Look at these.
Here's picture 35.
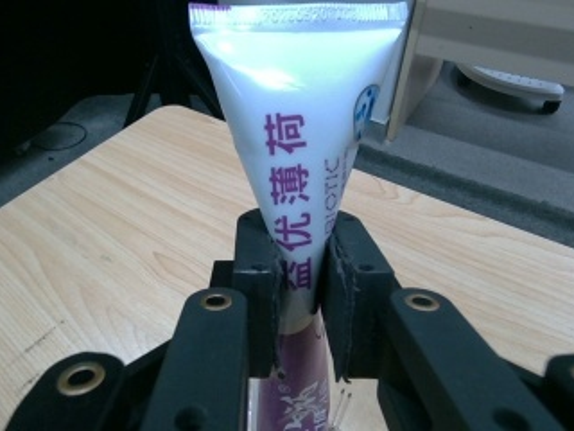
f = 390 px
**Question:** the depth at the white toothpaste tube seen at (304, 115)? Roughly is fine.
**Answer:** roughly 75 millimetres

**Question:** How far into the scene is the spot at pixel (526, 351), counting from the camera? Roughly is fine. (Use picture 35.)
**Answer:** roughly 257 millimetres

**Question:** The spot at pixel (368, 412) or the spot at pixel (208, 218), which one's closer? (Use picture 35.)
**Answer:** the spot at pixel (368, 412)

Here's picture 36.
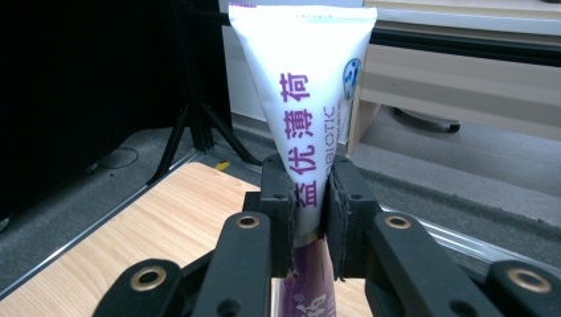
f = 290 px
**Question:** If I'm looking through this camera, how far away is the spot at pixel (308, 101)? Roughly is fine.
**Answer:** roughly 78 millimetres

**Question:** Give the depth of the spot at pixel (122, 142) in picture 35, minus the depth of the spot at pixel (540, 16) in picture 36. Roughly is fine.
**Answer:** -377 millimetres

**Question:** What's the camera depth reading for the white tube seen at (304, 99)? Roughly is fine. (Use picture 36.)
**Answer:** roughly 77 millimetres

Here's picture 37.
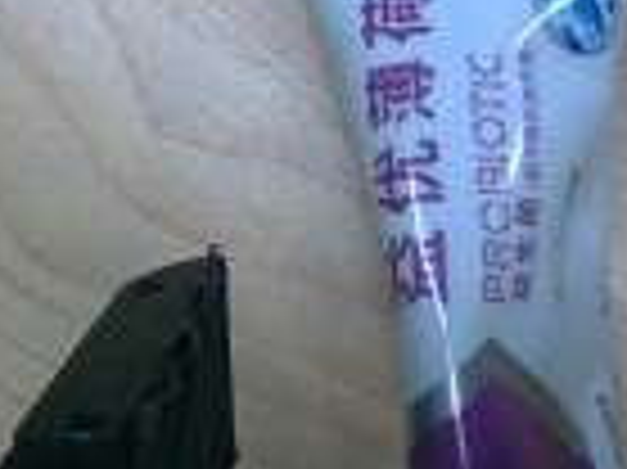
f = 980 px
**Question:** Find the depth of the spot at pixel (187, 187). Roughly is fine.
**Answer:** roughly 138 millimetres

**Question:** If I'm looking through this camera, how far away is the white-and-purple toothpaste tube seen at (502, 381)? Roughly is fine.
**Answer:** roughly 104 millimetres

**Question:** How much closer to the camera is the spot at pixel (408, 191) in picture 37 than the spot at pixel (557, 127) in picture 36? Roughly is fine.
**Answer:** 903 millimetres

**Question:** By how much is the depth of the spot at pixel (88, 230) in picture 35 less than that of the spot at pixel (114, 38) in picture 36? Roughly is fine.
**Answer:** 946 millimetres

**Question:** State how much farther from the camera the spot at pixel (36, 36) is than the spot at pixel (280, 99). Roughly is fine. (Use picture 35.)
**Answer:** roughly 1122 millimetres

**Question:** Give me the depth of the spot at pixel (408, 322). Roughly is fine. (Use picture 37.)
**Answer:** roughly 105 millimetres

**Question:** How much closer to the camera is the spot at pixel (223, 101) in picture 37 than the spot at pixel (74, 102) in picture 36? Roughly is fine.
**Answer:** 1098 millimetres

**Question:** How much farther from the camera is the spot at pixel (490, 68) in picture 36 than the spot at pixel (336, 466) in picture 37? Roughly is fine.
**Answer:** 889 millimetres

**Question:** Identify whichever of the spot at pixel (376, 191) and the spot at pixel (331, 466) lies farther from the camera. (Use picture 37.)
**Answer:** the spot at pixel (331, 466)

